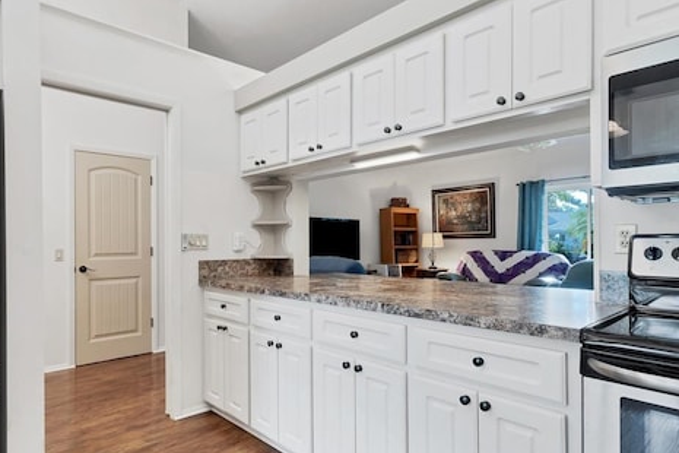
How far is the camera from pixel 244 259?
3.19m

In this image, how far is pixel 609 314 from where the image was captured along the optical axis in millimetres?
1461

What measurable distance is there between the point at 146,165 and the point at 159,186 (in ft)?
0.83

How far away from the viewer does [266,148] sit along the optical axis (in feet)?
9.81

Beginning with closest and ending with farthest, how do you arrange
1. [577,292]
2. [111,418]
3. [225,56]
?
1. [577,292]
2. [111,418]
3. [225,56]

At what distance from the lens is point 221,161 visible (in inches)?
123

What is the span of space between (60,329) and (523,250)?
240 inches

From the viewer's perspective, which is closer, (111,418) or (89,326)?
(111,418)

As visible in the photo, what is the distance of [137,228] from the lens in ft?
14.6

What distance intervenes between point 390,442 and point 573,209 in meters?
6.04

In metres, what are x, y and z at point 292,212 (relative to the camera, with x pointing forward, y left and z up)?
(3.35, 0.38, 0.10)

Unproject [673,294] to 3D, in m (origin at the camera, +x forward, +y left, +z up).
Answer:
(1.51, -1.10, -0.23)

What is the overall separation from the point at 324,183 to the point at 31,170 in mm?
5588

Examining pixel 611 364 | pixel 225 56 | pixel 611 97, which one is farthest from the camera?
pixel 225 56

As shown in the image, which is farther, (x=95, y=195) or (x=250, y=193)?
(x=95, y=195)

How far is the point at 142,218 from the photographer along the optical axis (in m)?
4.48

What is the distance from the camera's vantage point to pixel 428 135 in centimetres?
215

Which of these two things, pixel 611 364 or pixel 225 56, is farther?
pixel 225 56

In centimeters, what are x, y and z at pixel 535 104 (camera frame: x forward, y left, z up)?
(178, -76, 47)

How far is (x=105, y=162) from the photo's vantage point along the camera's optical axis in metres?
4.23

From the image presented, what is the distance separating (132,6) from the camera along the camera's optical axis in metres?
3.47

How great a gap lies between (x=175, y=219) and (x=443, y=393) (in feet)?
6.81

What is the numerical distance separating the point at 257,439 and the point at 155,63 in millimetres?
2457
